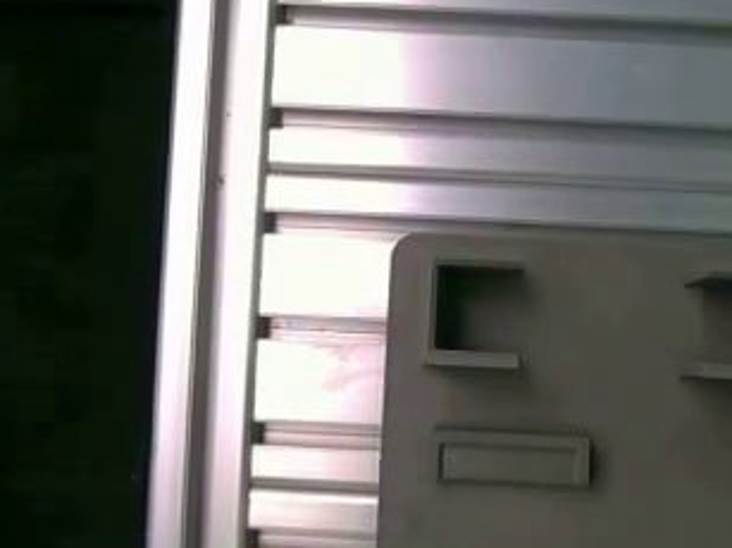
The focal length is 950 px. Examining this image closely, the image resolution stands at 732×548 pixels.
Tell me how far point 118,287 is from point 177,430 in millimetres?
895

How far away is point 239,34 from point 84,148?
924 millimetres

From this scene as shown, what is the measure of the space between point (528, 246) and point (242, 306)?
11.0 centimetres

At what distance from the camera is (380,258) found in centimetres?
36.1

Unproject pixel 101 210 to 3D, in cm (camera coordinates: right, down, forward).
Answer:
(-32.9, -7.8, 123.5)

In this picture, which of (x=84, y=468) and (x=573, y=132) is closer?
(x=573, y=132)

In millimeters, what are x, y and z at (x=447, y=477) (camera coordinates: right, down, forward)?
(29, 73, 336)

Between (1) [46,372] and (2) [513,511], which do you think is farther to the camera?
(1) [46,372]

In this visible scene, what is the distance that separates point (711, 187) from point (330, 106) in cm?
14.8

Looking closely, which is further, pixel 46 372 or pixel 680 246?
pixel 46 372

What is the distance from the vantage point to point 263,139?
368 millimetres

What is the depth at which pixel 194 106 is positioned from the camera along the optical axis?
37.0cm

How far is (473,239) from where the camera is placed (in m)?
0.35

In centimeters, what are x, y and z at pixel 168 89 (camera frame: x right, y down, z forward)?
(-24.5, -23.1, 123.2)

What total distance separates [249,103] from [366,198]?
0.06 meters

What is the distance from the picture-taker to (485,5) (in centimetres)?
36.3

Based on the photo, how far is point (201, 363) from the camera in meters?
0.37

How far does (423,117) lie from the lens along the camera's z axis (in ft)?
1.19

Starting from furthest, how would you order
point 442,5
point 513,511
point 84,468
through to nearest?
1. point 84,468
2. point 442,5
3. point 513,511

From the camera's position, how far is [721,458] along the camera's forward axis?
333 mm

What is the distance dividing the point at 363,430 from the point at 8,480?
994 millimetres

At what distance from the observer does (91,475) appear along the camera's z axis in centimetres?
121.2

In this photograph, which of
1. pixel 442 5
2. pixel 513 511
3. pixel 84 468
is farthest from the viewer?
pixel 84 468
